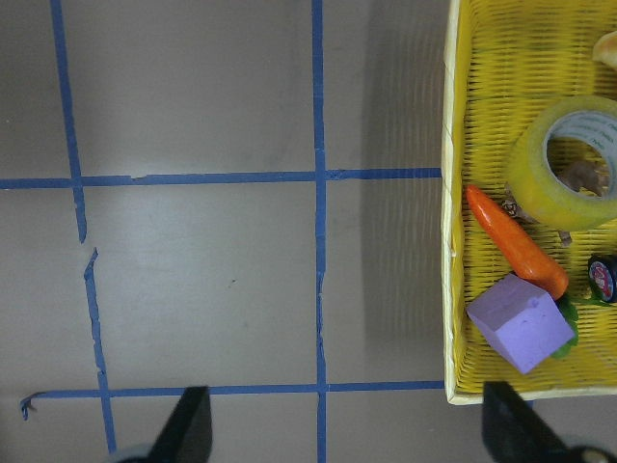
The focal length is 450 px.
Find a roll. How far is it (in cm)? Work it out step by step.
Pixel: (585, 120)
Edge pixels: (561, 100), (561, 230)
Apparent span = 230 - 100 = 130 px
Actual span: about 11.2 cm
Distance = focal length * actual span / apparent span = 450 * 11.2 / 130 = 38.8 cm
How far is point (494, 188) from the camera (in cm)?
43.8
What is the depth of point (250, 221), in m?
0.456
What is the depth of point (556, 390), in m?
0.425
